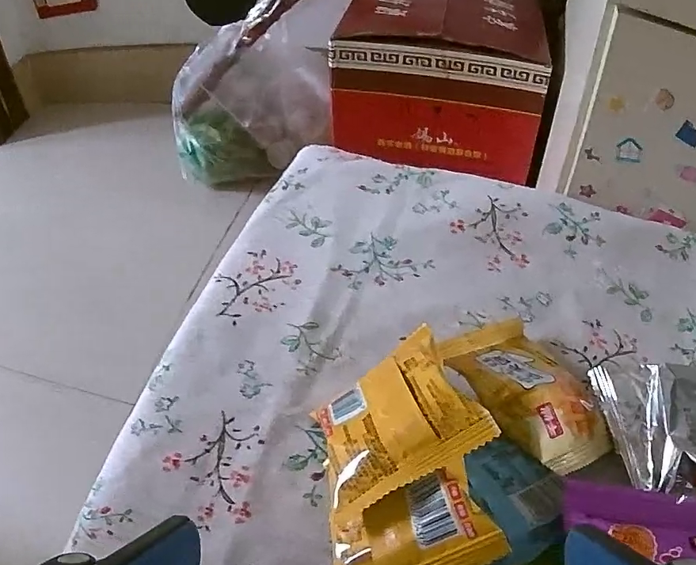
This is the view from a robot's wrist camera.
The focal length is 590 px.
(1) What's the extra depth of point (544, 316) beyond point (621, 512) (cm)?
Solution: About 11.4 cm.
(2) Along the viewing direction, how far away is point (117, 299) (cm)?
Solution: About 69.5 cm.
(3) Please compute the straight-line distance between point (482, 437) and point (479, 274). Measure in cm.
Solution: About 14.6 cm.
(4) If I'm looking through this camera, how far away is point (329, 471) (cm)?
Solution: About 22.6 cm.
